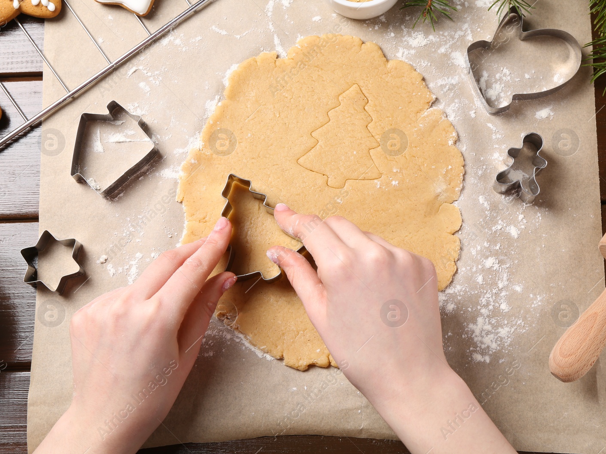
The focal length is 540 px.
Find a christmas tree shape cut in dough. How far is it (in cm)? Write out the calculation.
Location: (344, 143)
Edge pixels: (334, 187), (357, 85)
Span in the image = sqrt((357 - 334)^2 + (187 - 85)^2) = 105 px
Actual span: about 7.6 cm
Depth = focal length * actual span / span in the image = 540 * 7.6 / 105 = 39.1 cm
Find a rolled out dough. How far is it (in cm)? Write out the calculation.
Location: (323, 172)
Edge pixels: (230, 325), (392, 62)
Span in the image = sqrt((392 - 230)^2 + (325 - 62)^2) = 309 px
Actual span: about 22.5 cm
Depth = focal length * actual span / span in the image = 540 * 22.5 / 309 = 39.3 cm
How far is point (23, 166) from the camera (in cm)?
40.6
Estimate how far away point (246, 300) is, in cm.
38.1
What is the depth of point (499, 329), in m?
0.382
